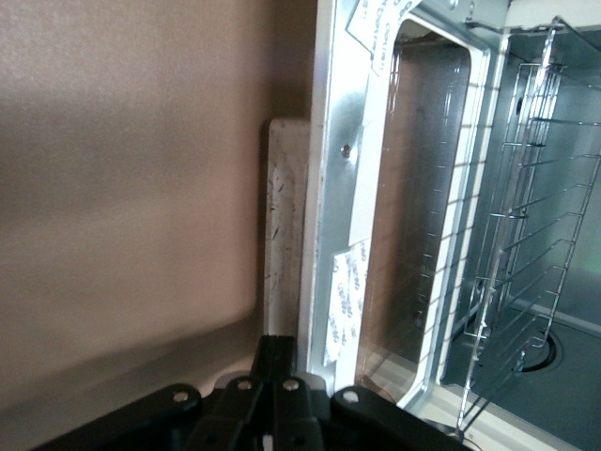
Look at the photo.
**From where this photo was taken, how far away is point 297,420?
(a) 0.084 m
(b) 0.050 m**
a

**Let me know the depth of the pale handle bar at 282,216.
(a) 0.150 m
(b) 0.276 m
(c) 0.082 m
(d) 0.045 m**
a

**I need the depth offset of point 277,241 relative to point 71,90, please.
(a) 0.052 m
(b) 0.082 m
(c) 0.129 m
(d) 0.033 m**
a

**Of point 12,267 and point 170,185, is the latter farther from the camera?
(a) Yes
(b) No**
a

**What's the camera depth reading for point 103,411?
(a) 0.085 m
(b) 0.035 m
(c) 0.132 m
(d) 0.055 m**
c

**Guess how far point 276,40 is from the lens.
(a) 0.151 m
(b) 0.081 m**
a

